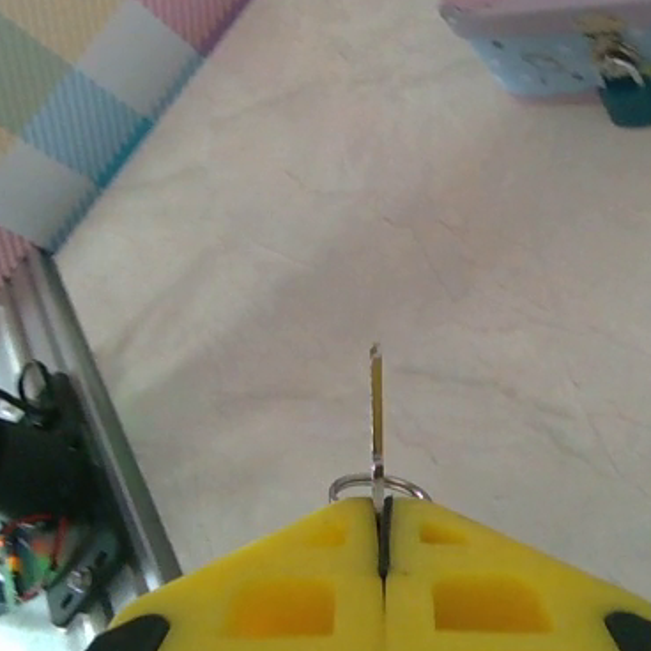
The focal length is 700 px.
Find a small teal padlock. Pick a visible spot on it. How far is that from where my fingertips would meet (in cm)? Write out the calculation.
Where the fingertips would meet: at (383, 538), depth ≈ 9.3 cm
Small teal padlock: at (630, 96), depth ≈ 32.1 cm
Ahead = object depth - fingertip depth = 32.1 - 9.3 = 22.8 cm
Right of the fingertips ≈ 11.8 cm
Down from the fingertips ≈ -11.9 cm
Straight-line distance = √(ahead² + right² + down²) = √(22.8² + 11.8² + (-11.9)²) = 28.3 cm
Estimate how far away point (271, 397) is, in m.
0.411
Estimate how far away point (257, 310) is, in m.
0.454
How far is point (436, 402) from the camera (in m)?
0.342
